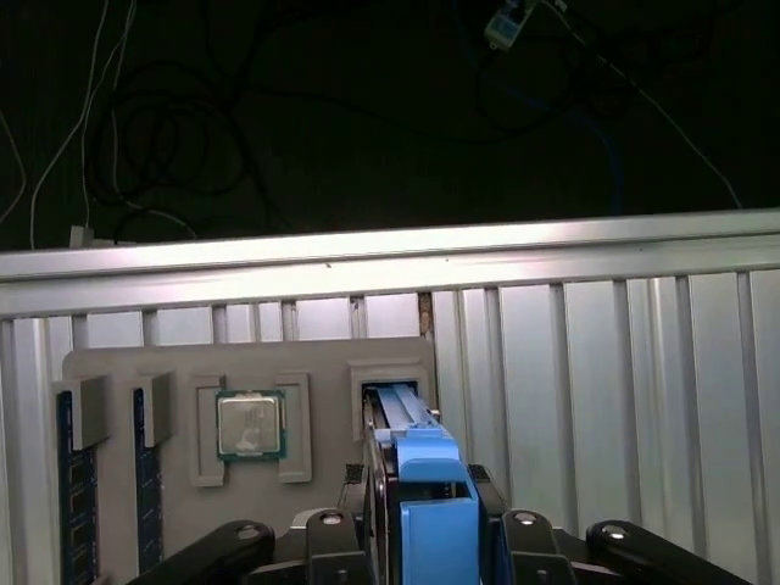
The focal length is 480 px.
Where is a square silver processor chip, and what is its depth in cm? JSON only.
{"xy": [248, 414], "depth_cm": 25.6}
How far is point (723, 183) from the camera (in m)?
1.17
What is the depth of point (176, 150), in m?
1.09
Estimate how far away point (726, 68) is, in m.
1.17
